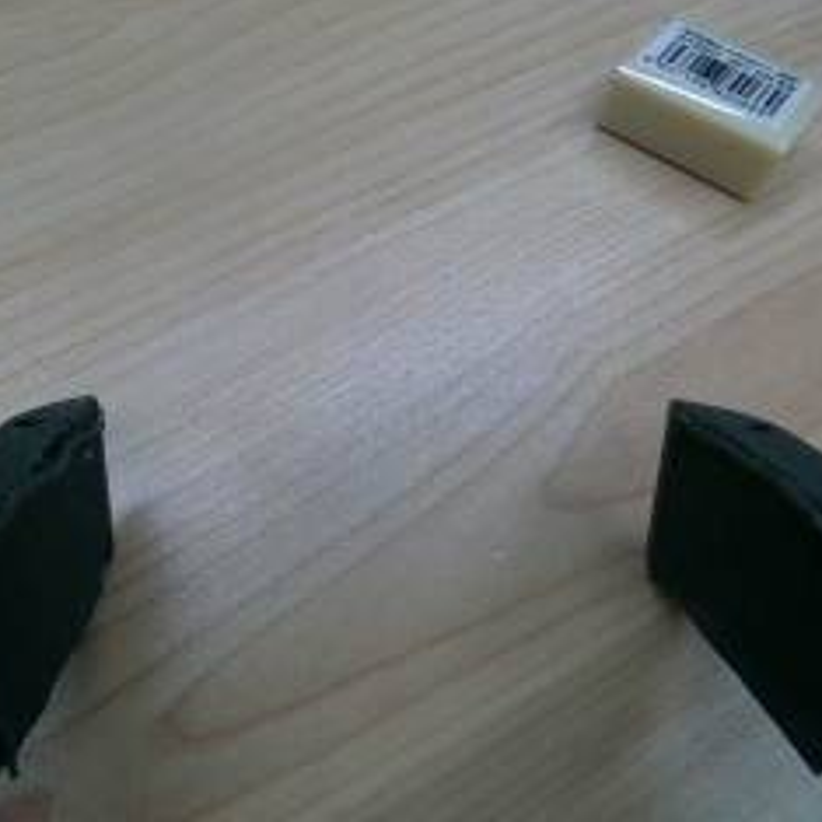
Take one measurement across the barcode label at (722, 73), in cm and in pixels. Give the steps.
Physical size ≈ 2.6 cm
Edges: (652, 42), (793, 105)
Size in pixels = √((793 − 652)² + (105 − 42)²) = 154 px
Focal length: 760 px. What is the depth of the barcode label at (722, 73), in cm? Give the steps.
Distance from the camera = focal length × physical size ÷ size in pixels = 760 × 2.6 ÷ 154 = 12.8 cm
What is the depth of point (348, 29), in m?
0.16
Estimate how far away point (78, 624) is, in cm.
8.3
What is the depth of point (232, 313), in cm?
12.4
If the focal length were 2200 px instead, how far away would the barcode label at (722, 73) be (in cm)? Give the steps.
Distance from the camera = focal length × physical size ÷ size in pixels = 2200 × 2.6 ÷ 154 = 37.1 cm
